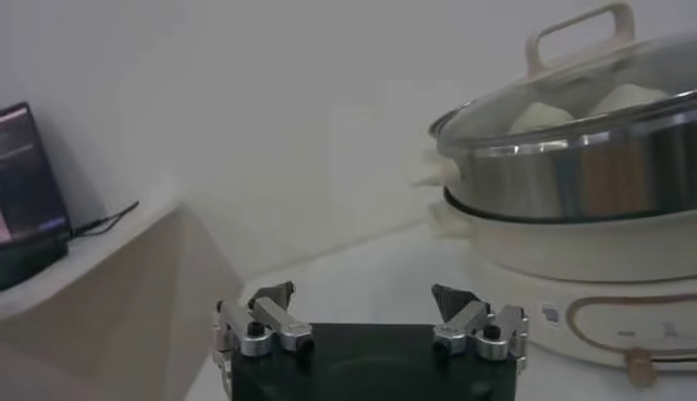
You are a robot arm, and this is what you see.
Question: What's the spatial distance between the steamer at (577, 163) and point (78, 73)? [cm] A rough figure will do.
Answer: ~79 cm

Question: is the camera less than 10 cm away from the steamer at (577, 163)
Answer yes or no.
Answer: no

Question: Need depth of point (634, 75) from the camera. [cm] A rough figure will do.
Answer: Roughly 38 cm from the viewpoint.

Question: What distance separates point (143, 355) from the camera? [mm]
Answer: 805 mm, roughly.

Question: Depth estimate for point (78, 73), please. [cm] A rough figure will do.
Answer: It's roughly 65 cm from the lens.

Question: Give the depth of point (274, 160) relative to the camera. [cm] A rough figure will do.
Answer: It's about 68 cm away.

